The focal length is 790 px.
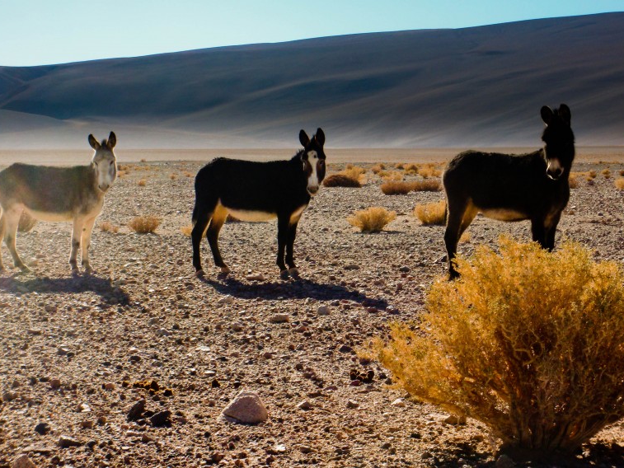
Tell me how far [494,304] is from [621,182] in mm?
23317

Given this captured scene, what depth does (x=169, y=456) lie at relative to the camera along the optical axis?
4.78 metres

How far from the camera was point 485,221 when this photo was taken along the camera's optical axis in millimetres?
16804

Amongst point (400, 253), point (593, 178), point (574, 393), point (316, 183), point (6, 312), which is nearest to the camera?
point (574, 393)

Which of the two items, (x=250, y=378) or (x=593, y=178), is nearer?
(x=250, y=378)

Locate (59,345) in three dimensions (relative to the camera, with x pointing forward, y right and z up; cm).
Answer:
(708, -225, -100)

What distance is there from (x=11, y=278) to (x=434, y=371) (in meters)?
7.58

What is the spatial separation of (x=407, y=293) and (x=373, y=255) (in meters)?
2.94

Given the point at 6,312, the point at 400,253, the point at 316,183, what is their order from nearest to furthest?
the point at 6,312
the point at 316,183
the point at 400,253

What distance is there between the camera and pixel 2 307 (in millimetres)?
8615

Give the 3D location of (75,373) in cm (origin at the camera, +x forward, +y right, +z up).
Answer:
(627, -187, -111)

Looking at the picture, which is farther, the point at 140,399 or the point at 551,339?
the point at 140,399

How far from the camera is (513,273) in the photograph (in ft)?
14.9

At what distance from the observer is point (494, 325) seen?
4.42 m

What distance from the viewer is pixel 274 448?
4.88 meters

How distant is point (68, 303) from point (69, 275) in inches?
79.9

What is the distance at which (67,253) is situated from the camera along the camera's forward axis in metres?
13.0

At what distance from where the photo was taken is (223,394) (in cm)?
594

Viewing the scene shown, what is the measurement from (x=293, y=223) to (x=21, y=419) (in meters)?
6.16

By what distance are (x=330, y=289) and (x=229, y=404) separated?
4.37 meters

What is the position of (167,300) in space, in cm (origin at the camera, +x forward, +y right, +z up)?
(918, -167, -77)

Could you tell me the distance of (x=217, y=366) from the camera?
6.65m

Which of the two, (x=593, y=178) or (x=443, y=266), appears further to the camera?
(x=593, y=178)
